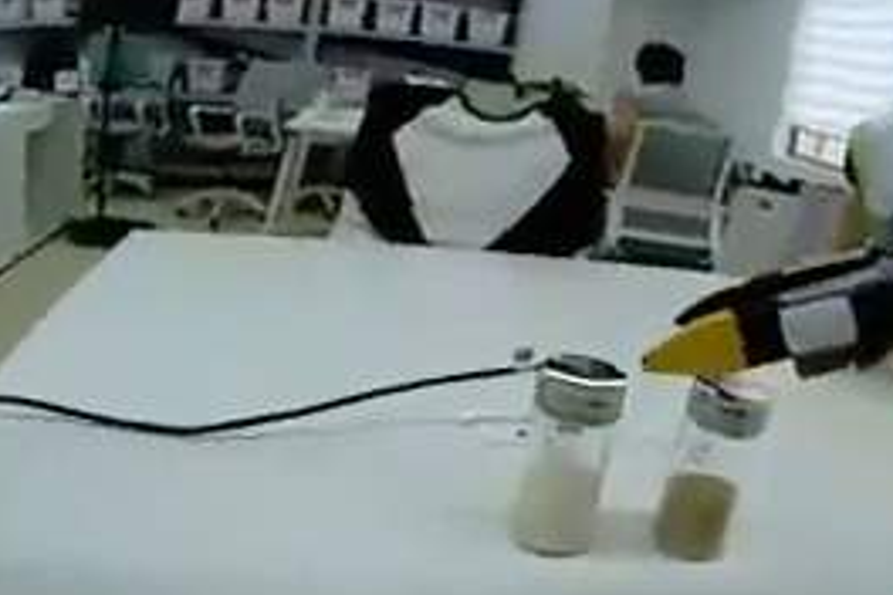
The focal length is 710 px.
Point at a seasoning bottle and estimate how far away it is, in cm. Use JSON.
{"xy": [580, 387], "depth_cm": 41.5}
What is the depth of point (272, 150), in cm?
393.4
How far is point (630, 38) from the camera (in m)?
5.113
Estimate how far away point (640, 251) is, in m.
2.905
